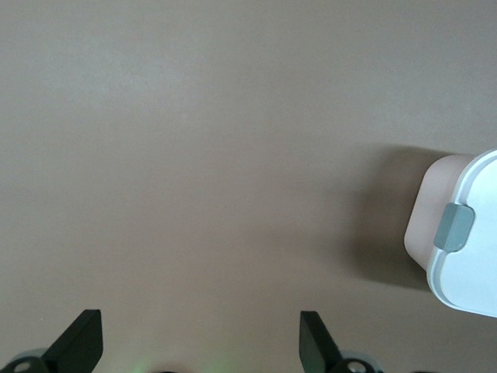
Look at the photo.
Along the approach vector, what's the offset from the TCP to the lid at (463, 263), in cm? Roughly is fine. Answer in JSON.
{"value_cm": 26}
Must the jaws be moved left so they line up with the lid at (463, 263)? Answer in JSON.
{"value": false}
